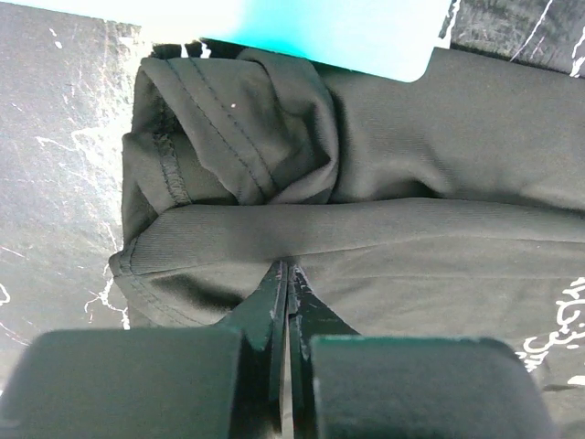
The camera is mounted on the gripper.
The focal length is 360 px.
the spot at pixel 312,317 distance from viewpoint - 3.4 in.
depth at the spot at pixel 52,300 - 7.4 in.
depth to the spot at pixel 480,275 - 8.1 in.
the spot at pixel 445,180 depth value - 5.8 in.
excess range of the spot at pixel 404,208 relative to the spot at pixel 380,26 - 1.5 in.
